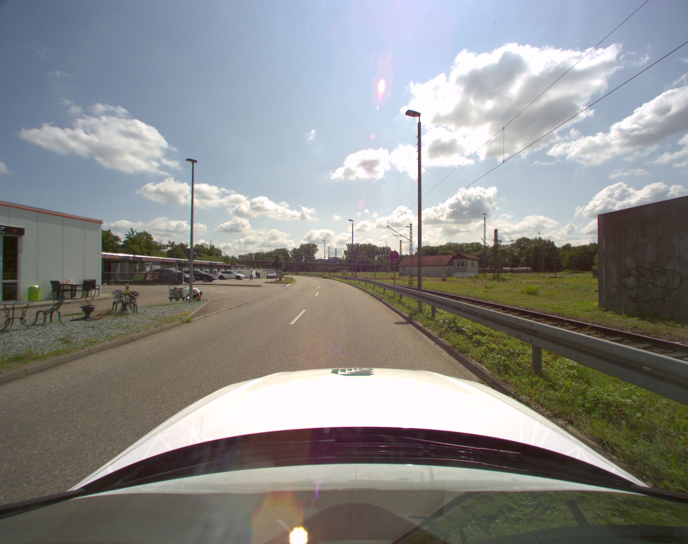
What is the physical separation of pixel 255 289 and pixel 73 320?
16.7 meters

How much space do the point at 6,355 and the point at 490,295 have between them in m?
20.2

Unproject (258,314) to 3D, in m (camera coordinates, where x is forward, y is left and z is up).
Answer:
(9.89, 3.45, -1.66)

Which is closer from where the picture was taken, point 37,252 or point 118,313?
point 118,313

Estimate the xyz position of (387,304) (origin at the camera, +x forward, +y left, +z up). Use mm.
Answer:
(11218, -1706, -1449)

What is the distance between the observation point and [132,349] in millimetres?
5558

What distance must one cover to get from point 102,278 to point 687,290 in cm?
2672

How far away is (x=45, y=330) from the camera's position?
651cm

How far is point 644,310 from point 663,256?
6.43ft

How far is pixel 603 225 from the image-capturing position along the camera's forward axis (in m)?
10.8

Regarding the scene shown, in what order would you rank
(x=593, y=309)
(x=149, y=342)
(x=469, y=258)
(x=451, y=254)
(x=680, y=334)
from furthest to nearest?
(x=451, y=254) > (x=469, y=258) > (x=593, y=309) > (x=680, y=334) > (x=149, y=342)

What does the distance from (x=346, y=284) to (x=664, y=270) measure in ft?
85.7

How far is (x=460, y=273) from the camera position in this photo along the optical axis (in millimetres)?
64392

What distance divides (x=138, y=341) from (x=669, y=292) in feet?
53.4

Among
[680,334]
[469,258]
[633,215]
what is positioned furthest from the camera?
[469,258]

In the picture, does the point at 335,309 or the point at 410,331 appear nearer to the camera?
the point at 410,331

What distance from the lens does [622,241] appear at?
10.1 meters

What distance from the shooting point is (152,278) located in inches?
1031

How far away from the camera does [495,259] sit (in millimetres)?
45222

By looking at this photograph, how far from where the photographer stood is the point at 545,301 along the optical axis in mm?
13881

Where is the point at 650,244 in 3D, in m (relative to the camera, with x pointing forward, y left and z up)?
(9.22, -10.81, 0.91)

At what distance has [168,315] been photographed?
9.38 meters

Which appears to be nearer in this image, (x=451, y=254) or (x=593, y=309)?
(x=593, y=309)
